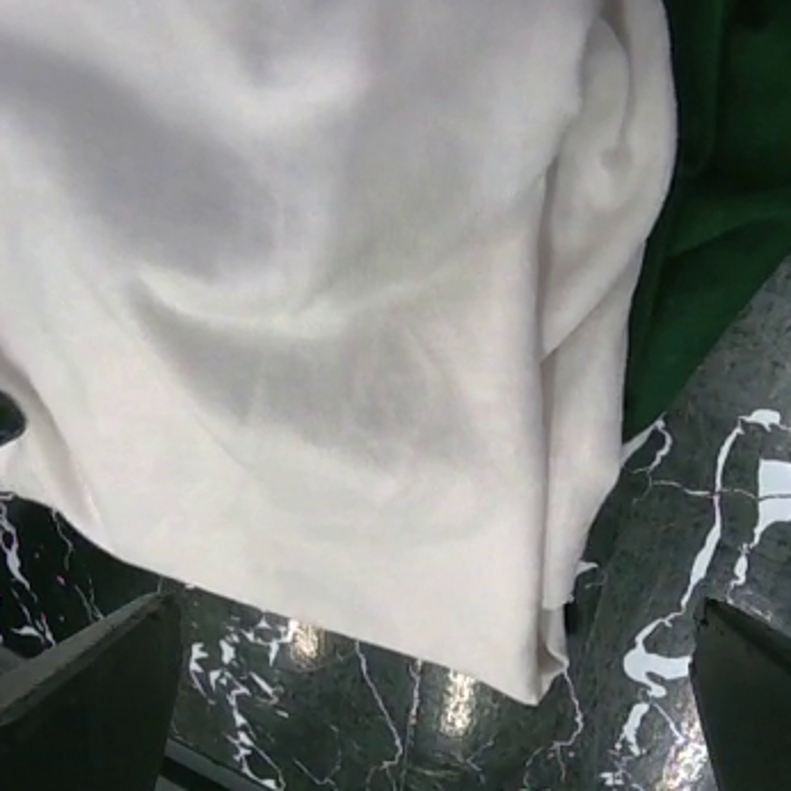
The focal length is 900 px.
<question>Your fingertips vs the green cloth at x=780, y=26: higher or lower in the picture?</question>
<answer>lower</answer>
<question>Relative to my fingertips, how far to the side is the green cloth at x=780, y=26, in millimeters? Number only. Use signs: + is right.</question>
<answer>+59</answer>
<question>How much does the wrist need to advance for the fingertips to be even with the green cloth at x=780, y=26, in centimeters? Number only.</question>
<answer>7.7</answer>
